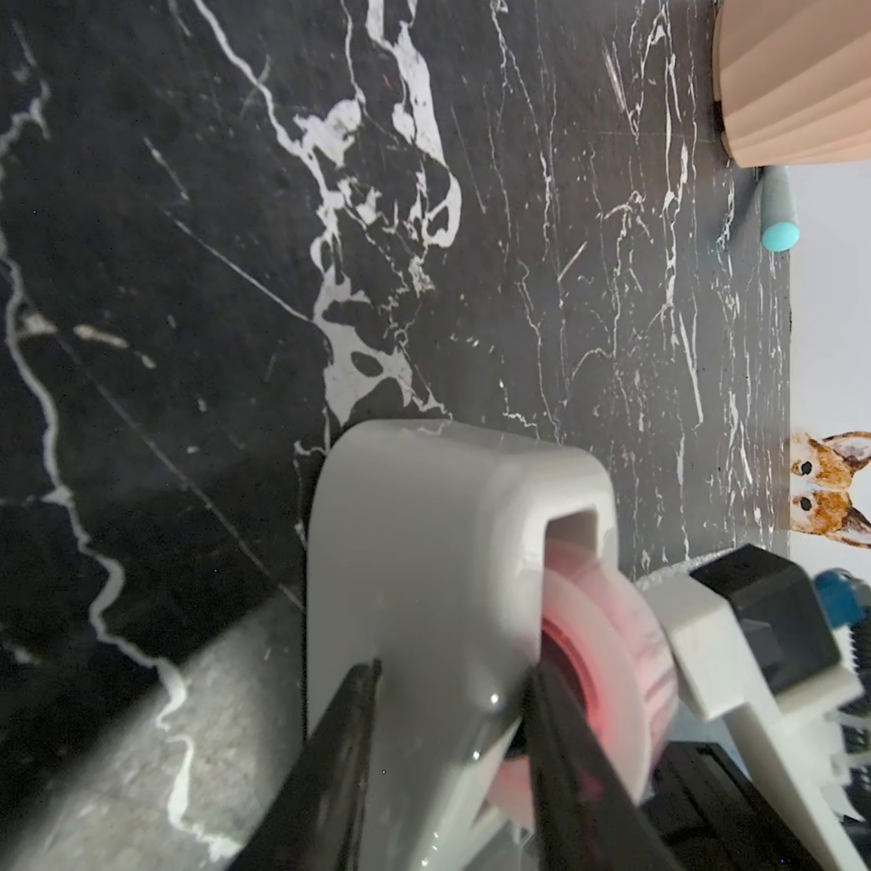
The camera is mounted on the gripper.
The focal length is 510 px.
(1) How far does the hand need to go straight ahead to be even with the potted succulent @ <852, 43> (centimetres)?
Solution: 26.0cm.
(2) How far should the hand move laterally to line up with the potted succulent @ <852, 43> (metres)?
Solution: Right 0.213m.
